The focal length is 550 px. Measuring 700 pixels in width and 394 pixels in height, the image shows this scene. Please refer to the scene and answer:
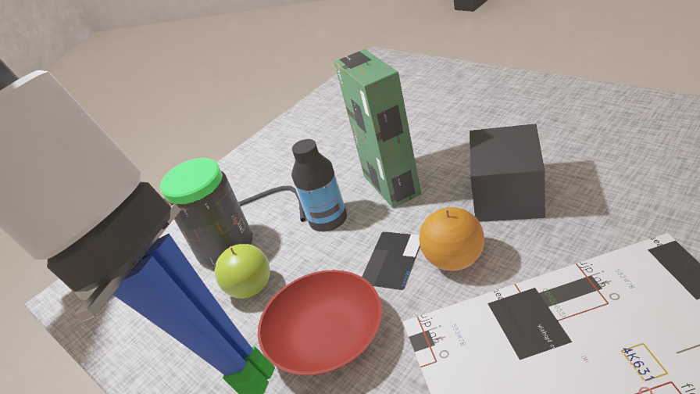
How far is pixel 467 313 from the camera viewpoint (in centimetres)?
56.6

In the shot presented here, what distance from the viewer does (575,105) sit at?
803 mm

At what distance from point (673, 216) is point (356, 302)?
1.173 ft

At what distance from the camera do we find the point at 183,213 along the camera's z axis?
0.645m

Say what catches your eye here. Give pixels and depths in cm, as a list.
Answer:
- jar (205, 209): 64.5 cm
- box (507, 173): 61.1 cm
- bowl (319, 322): 59.5 cm
- bottle (317, 188): 66.8 cm

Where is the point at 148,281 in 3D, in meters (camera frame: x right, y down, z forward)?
(-0.109, 0.046, 0.300)

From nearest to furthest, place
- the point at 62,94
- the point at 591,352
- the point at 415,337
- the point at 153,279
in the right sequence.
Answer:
the point at 62,94
the point at 153,279
the point at 591,352
the point at 415,337

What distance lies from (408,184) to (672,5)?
2.105 m

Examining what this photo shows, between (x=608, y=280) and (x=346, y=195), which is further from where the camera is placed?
(x=346, y=195)

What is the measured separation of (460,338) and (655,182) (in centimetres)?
31.1

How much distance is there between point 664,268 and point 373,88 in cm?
35.1

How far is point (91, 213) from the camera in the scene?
27.2cm

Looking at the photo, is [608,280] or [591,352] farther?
[608,280]

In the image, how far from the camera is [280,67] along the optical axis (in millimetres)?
2635

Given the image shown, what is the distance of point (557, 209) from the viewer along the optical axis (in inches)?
25.63

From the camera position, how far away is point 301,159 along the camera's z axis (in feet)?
2.151

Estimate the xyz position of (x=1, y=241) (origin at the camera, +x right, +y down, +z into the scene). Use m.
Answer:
(-1.271, 0.161, 2.017)

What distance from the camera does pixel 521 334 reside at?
20.97 inches
